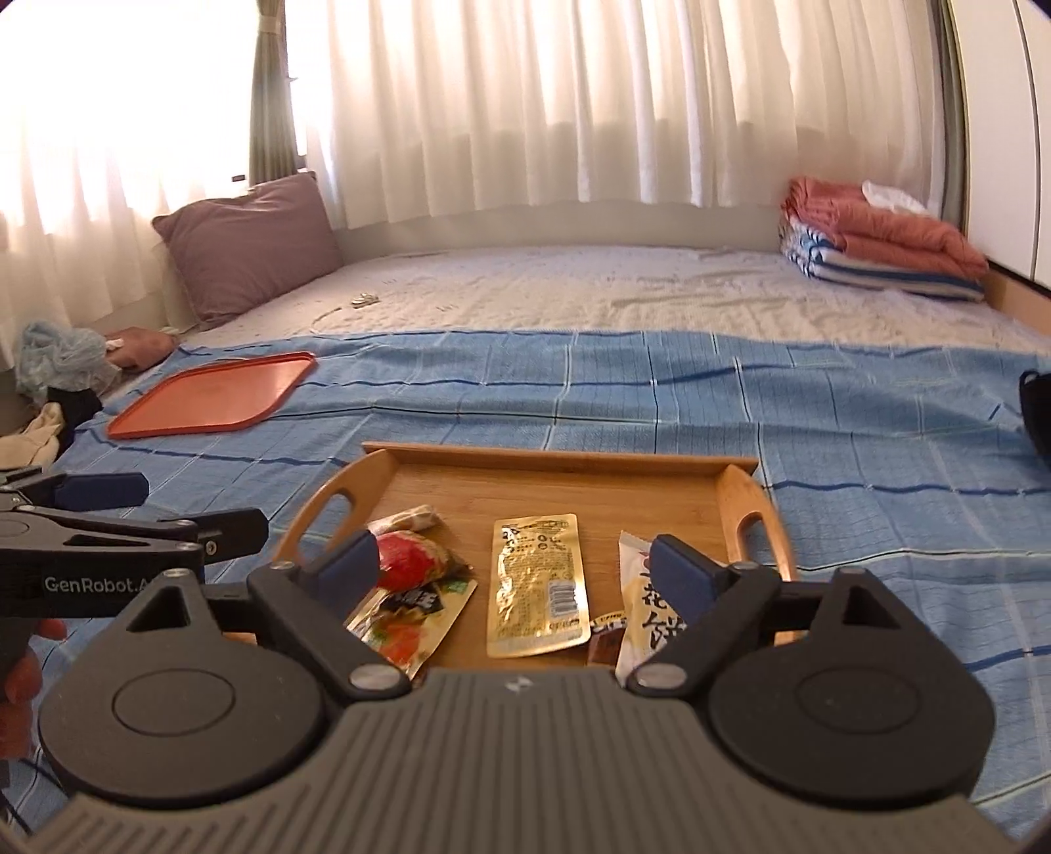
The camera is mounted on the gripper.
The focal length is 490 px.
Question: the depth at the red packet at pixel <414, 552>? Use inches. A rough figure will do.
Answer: The camera is 12 in from the red packet at pixel <414, 552>.

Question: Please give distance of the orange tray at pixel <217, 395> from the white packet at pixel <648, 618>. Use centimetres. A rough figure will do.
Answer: ~73 cm

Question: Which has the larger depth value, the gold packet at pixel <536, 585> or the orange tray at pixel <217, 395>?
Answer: The orange tray is the farther one.

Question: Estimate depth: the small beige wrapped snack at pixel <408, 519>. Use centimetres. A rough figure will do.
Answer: Somewhere near 36 cm.

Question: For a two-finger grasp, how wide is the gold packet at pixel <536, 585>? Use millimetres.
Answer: roughly 64 mm

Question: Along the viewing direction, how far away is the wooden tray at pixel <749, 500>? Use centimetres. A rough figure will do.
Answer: It's roughly 35 cm from the lens.

